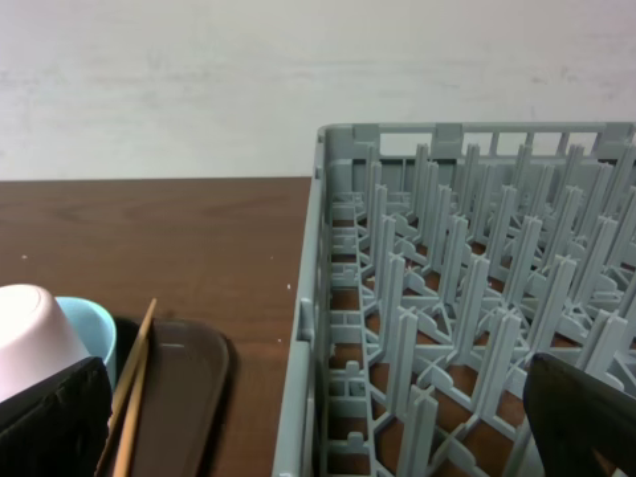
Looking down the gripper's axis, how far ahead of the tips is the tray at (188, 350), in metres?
It's 0.192 m.
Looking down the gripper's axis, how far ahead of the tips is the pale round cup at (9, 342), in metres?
It's 0.109 m.
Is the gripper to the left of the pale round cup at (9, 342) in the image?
Nope
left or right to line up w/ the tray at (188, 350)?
The tray at (188, 350)? left.
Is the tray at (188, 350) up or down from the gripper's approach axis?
Move the gripper down.
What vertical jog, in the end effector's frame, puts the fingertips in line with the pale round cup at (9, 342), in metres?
Go 0.074 m down.
